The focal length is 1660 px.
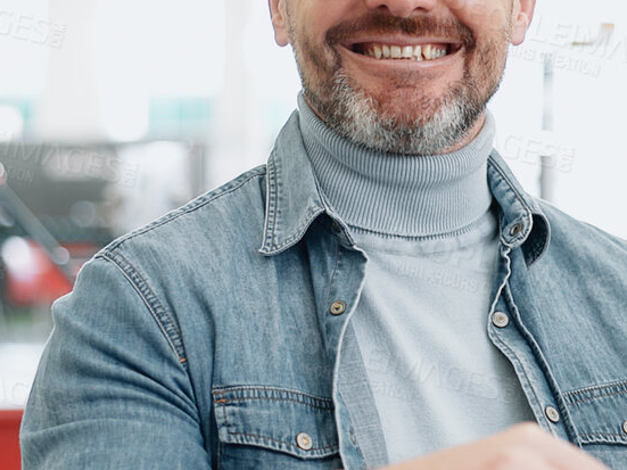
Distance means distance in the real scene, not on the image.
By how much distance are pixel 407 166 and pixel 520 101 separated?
24.1ft

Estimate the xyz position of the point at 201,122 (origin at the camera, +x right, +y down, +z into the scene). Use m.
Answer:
(-1.03, -1.06, 15.96)

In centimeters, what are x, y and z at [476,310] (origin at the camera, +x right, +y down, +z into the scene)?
(15, 7, 154)

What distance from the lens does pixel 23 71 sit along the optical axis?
16364 mm

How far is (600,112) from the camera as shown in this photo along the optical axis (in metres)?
11.1

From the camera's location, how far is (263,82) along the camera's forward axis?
39.2 feet

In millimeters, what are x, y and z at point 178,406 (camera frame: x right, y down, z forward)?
(-109, 141, 1371)

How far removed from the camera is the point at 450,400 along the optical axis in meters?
1.49

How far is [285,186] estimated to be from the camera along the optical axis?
154cm

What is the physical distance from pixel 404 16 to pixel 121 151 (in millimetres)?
9929

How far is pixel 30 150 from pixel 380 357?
10.2 meters

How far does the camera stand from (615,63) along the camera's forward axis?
10474mm

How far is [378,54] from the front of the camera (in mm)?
1506

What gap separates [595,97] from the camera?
1085 centimetres

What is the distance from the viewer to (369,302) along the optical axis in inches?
59.8

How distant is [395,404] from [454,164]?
0.79 ft
